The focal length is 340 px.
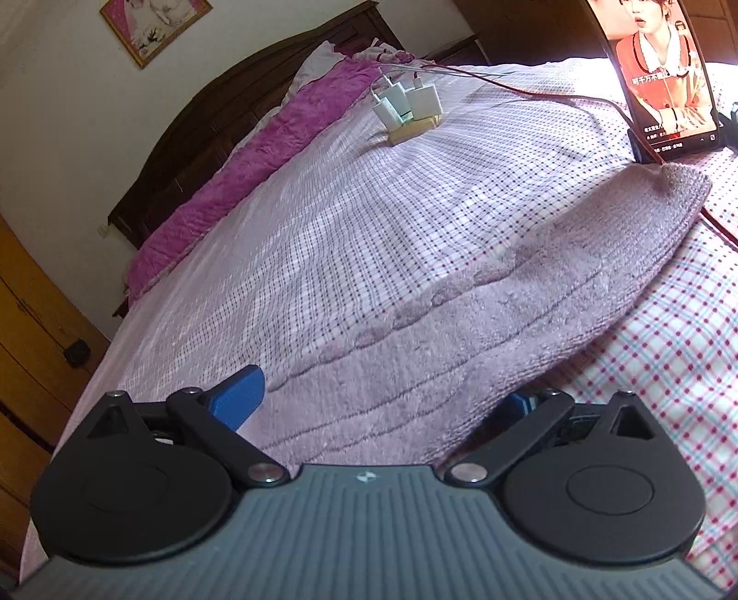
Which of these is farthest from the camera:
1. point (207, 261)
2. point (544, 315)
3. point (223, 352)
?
point (207, 261)

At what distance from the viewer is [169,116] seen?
5.436 feet

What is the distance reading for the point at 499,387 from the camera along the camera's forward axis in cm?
11.4

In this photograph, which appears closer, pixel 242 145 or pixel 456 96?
pixel 456 96

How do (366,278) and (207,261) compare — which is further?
(207,261)

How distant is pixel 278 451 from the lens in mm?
153

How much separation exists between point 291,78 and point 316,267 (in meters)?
1.855

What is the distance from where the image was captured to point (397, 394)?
140mm

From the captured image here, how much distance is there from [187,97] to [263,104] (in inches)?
20.15

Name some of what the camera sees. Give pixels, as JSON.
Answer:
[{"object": "propped-up phone", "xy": [659, 74]}]

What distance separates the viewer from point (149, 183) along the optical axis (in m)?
1.771

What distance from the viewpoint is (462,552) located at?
37 mm

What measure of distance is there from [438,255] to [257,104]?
1.962 m

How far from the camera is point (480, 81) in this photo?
52.2 cm

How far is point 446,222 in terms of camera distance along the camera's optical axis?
21.8 cm

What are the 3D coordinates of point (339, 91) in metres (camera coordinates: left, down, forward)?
(0.136, -0.887, 1.362)

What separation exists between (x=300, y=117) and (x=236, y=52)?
82.3cm

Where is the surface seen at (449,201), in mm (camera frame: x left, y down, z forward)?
(-58, -63, 239)
